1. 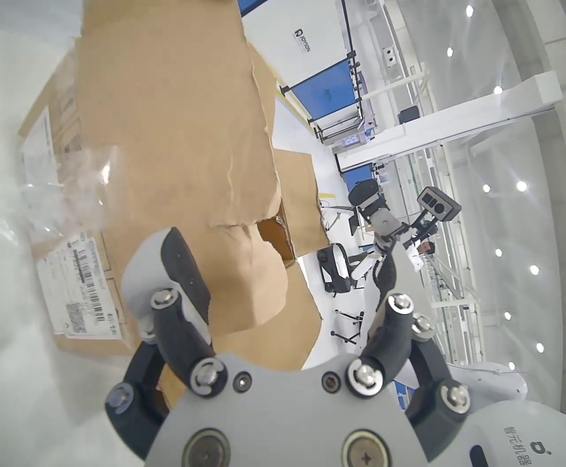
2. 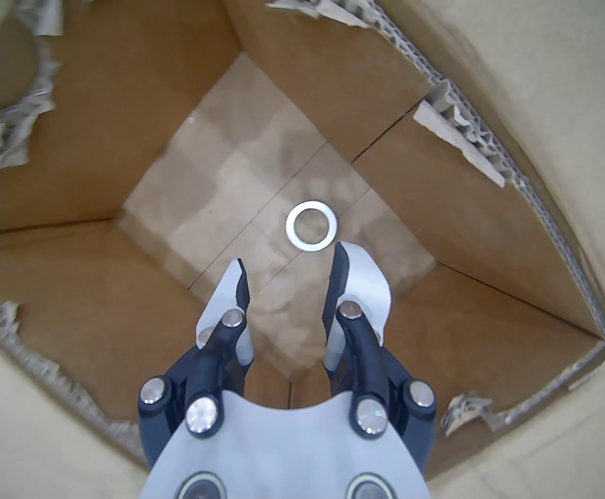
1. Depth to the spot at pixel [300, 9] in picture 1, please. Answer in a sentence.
The distance from the camera to the spot at pixel [300, 9] in picture 1 comes out to 184 cm.
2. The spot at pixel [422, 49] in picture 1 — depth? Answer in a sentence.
The camera is separated from the spot at pixel [422, 49] in picture 1 by 583 cm.
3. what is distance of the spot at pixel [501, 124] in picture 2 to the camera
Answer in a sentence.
The camera sees the spot at pixel [501, 124] in picture 2 at a depth of 7 cm.
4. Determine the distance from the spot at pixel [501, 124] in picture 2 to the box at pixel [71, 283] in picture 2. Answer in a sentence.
The distance of the spot at pixel [501, 124] in picture 2 from the box at pixel [71, 283] in picture 2 is about 28 cm.
